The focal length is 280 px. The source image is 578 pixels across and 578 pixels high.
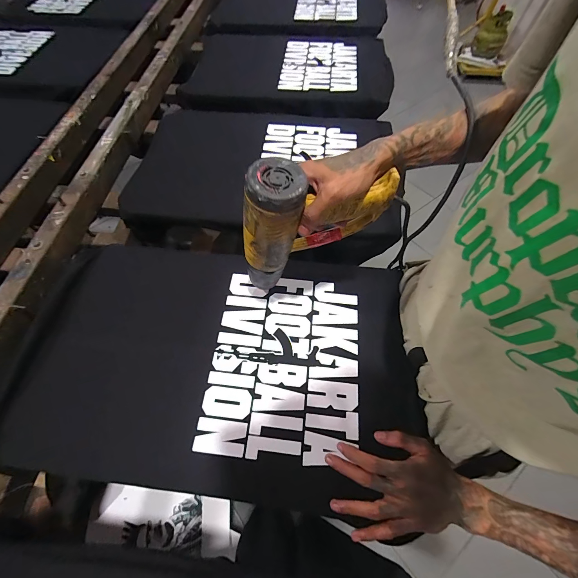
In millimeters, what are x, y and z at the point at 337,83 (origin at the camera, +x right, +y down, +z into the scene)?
(141, -614, 886)

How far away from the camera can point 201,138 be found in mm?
737

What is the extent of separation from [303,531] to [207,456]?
221mm

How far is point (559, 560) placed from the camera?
289 millimetres

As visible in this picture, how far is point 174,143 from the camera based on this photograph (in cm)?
71.5

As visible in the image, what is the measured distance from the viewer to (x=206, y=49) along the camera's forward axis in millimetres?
964

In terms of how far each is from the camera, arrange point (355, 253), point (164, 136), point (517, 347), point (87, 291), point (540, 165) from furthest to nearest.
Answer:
point (164, 136), point (355, 253), point (87, 291), point (517, 347), point (540, 165)

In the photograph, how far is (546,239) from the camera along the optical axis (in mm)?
206

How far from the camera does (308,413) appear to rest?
0.428 meters

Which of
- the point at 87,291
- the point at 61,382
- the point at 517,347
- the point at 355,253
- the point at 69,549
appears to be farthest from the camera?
the point at 355,253

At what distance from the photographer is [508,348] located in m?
0.261

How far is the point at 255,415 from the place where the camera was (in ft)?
1.388

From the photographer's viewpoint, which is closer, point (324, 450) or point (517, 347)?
point (517, 347)

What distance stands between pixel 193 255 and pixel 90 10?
122.0 centimetres

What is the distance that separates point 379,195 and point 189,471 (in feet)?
1.469

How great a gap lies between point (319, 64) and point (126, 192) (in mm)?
736

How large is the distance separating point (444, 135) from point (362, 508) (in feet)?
1.539

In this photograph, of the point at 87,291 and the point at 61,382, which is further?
the point at 87,291

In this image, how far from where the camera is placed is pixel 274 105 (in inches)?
32.63

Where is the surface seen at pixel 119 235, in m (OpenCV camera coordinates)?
(-0.385, -0.120, 0.632)

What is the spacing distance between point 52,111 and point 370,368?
1216 millimetres

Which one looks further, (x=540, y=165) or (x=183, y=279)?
(x=183, y=279)

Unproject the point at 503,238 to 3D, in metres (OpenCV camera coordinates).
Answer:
(0.172, -0.040, 0.240)
